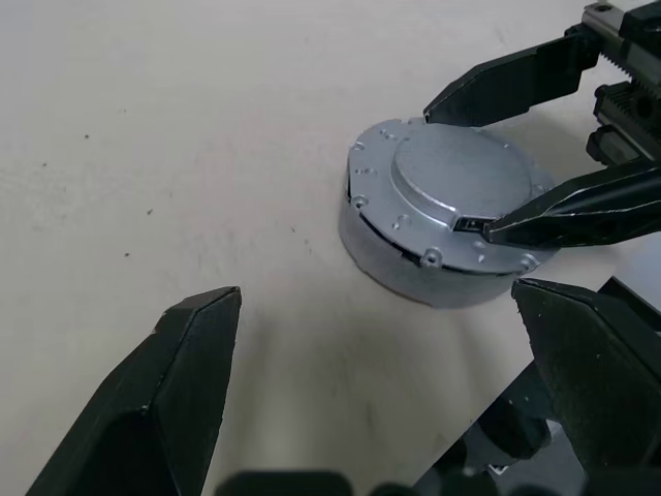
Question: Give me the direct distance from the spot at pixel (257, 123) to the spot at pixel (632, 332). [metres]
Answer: 0.187 metres

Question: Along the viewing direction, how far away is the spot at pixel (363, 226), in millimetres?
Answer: About 146 millimetres from the camera.

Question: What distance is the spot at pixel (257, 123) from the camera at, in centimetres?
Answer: Roughly 21.2 centimetres from the viewpoint.

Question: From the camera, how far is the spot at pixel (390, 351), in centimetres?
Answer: Looks like 15.3 centimetres.

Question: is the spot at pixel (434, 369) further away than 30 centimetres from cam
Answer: No

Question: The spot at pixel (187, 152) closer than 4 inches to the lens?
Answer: No

